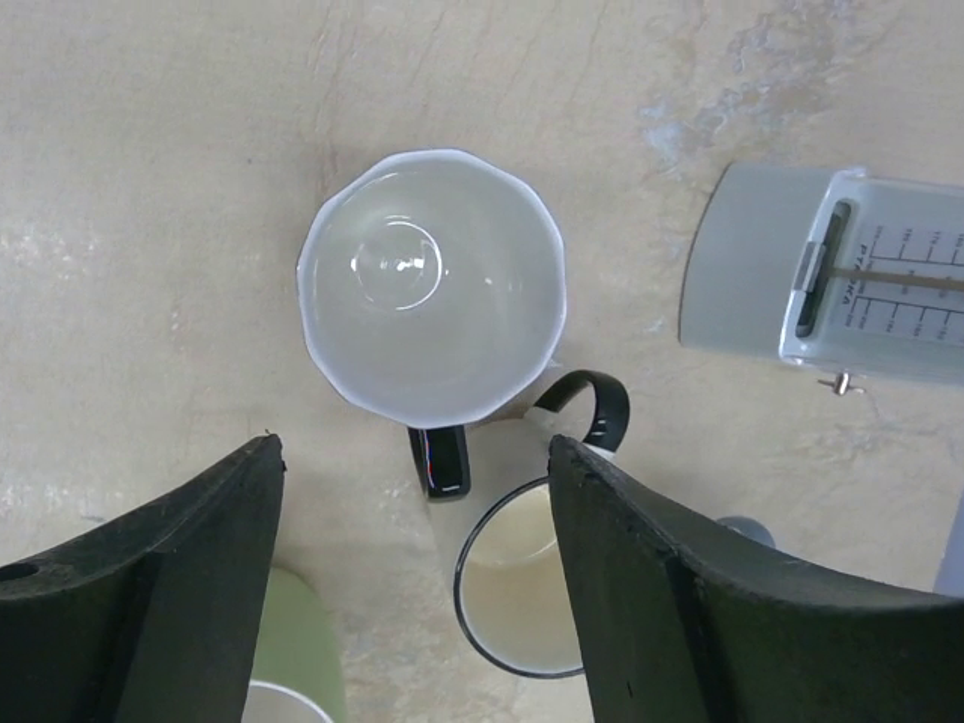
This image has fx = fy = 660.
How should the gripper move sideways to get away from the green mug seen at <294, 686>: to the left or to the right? right
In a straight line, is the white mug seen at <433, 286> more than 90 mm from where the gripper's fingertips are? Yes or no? yes
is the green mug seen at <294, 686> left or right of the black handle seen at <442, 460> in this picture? left
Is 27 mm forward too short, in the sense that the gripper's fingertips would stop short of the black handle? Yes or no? yes
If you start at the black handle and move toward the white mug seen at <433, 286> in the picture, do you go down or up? up
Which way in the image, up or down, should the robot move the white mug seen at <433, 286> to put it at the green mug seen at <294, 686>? down
